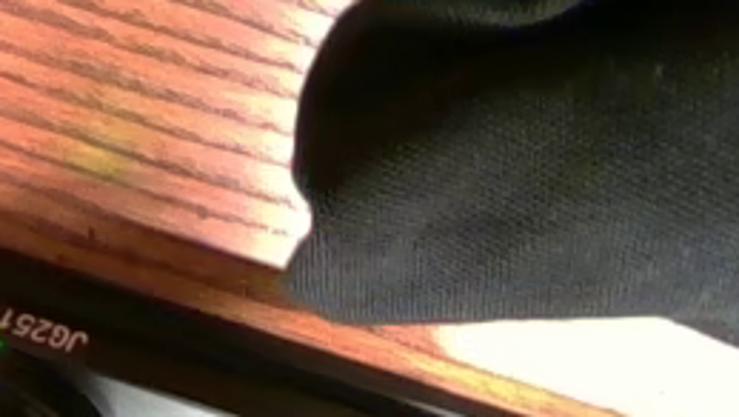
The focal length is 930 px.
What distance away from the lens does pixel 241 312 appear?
0.21 metres

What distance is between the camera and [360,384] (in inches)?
8.16

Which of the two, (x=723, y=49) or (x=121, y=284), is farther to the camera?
(x=121, y=284)

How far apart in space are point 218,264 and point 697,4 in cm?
10.9

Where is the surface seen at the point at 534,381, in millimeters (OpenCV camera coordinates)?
(34, 37, 203)

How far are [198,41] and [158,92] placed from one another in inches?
0.58

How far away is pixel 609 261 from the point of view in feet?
0.44

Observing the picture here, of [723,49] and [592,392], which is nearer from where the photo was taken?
[723,49]

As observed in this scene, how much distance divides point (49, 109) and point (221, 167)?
0.04 metres

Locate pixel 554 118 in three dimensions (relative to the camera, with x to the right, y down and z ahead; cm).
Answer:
(2.3, -1.1, 12.5)

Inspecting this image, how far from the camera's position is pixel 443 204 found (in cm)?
13.0

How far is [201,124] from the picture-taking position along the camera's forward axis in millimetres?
175

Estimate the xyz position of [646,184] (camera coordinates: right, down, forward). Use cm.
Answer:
(3.4, -0.3, 12.7)

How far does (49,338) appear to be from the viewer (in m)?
0.18

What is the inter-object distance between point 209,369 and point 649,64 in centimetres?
11.4

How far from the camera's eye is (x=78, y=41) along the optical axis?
0.17 meters

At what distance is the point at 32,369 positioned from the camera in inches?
7.25

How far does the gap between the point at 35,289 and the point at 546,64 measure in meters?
0.12

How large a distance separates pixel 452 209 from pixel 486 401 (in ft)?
0.30

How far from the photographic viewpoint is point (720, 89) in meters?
0.12
